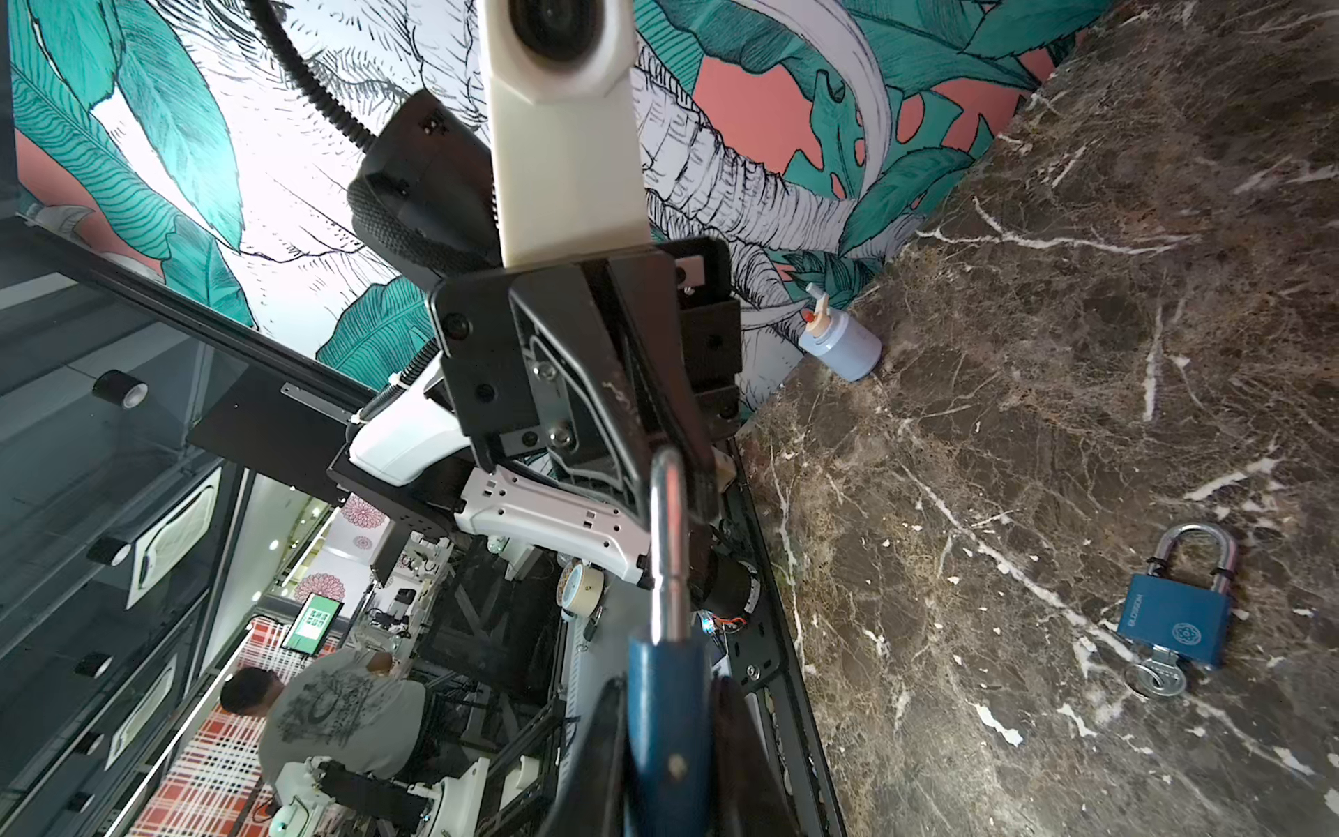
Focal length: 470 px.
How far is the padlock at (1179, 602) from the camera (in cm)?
25.5
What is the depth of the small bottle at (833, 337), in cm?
51.6
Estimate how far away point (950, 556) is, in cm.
37.6
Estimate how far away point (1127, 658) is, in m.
0.265
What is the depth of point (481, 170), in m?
0.198
